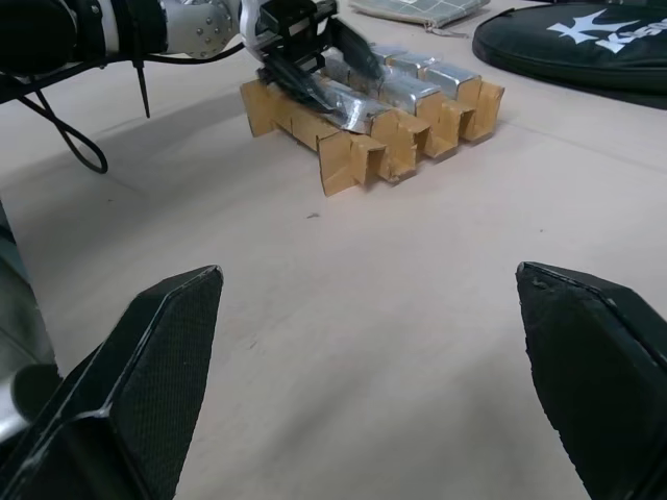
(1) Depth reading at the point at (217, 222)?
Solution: Looks like 311 mm.
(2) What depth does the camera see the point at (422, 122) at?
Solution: The depth is 315 mm.
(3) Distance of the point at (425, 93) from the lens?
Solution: About 322 mm from the camera.
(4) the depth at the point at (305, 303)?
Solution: 240 mm.
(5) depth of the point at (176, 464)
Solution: It's 71 mm away.
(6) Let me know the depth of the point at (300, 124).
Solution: Estimated at 364 mm.
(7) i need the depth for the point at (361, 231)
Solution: It's about 284 mm away.
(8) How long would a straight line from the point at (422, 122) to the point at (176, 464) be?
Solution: Around 295 mm, point to point.
